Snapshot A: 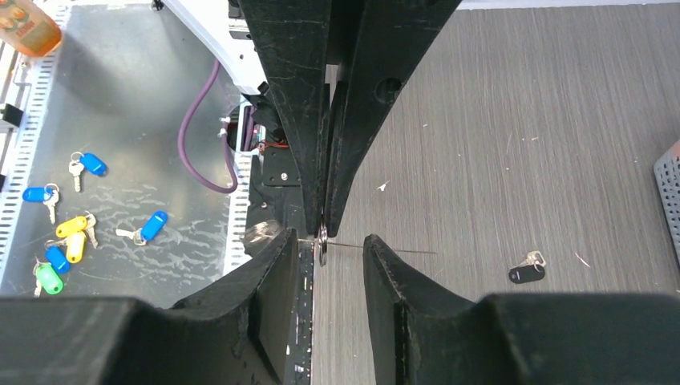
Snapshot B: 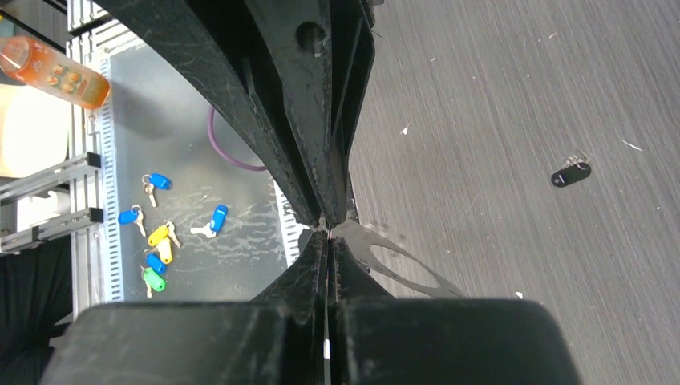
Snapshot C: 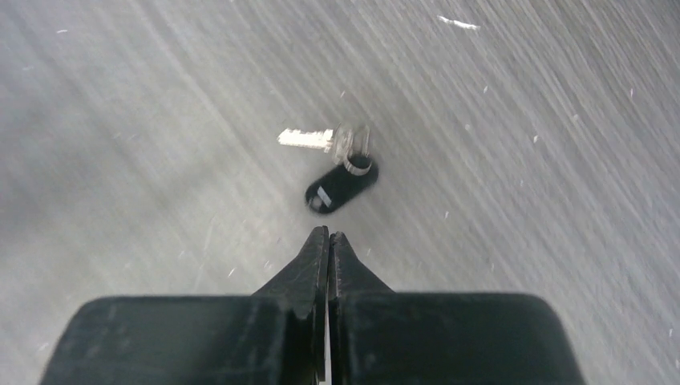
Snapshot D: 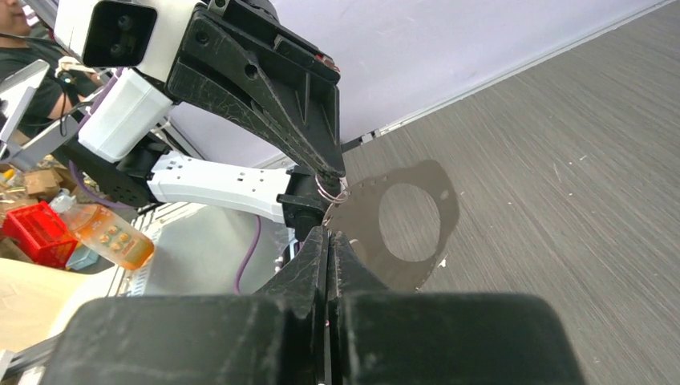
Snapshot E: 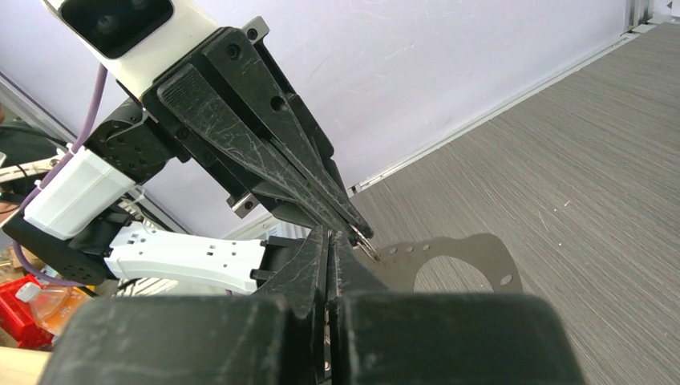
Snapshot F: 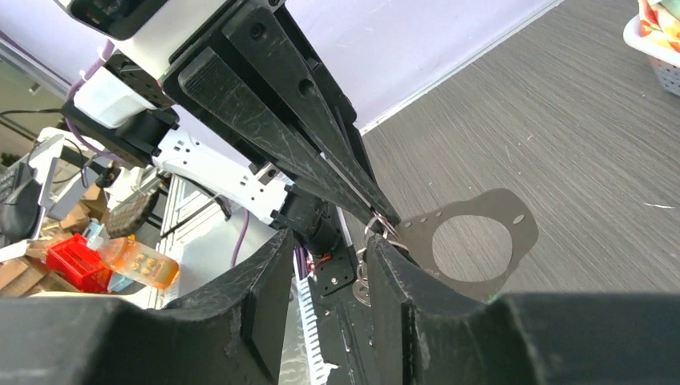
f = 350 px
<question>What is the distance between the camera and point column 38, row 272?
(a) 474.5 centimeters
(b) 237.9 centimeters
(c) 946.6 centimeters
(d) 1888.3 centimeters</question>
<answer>b</answer>
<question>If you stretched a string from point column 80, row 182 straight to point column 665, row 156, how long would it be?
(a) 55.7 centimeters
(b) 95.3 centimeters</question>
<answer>b</answer>
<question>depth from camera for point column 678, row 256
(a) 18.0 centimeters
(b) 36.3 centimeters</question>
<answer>b</answer>
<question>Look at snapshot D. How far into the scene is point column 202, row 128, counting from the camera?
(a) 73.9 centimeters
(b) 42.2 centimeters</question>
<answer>a</answer>
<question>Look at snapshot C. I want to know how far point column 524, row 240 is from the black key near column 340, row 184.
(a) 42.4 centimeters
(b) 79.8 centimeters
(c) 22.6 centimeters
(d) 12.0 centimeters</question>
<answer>d</answer>
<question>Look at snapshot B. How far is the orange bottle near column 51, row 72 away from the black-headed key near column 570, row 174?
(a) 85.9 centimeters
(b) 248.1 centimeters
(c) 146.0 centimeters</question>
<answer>a</answer>
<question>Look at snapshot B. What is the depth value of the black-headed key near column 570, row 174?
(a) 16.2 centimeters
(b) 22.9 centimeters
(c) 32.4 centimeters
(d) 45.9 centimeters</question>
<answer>d</answer>
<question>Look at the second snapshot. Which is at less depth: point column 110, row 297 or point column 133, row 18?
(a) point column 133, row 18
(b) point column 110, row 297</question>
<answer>a</answer>
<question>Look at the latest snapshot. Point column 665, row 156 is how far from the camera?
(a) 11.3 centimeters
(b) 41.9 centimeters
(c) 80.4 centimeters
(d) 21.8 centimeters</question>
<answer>b</answer>
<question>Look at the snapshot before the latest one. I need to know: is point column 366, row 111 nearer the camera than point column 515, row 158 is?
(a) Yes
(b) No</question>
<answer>b</answer>
